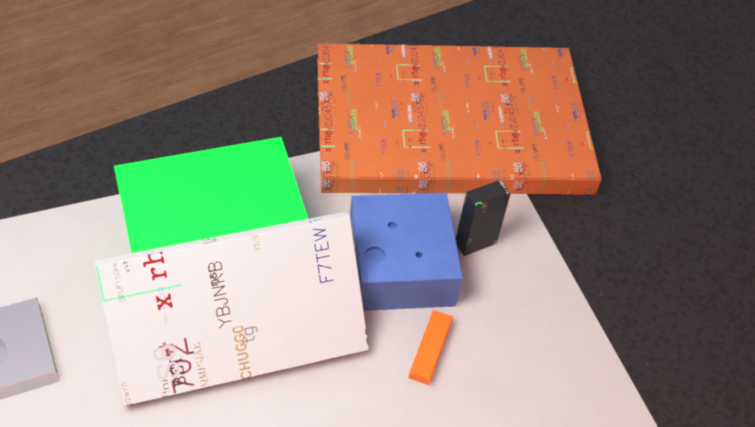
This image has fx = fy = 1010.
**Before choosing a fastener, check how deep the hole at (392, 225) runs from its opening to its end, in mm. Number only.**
4

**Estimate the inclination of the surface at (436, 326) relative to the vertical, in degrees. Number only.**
90

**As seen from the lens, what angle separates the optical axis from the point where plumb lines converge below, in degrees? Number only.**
38

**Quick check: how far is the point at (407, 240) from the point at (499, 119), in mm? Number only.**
172

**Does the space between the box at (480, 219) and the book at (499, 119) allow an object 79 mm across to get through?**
no

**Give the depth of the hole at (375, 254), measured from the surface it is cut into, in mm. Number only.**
3

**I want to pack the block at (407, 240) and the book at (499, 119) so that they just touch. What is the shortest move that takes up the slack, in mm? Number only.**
30

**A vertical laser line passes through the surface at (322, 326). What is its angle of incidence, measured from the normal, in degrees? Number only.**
50

